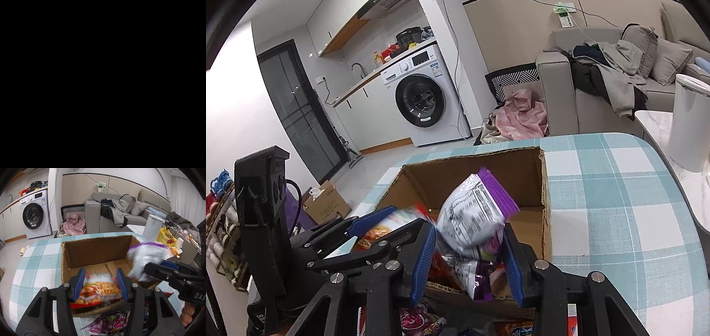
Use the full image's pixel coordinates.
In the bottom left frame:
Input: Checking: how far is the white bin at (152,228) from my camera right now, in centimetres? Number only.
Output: 63.0
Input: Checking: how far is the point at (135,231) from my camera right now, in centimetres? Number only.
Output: 88.9
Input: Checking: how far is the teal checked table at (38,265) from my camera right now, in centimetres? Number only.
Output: 25.5
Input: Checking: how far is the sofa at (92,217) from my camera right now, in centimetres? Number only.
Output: 130.2
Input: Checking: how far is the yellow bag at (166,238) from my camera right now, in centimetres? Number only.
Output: 65.9
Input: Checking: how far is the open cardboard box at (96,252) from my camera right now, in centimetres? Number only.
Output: 24.9
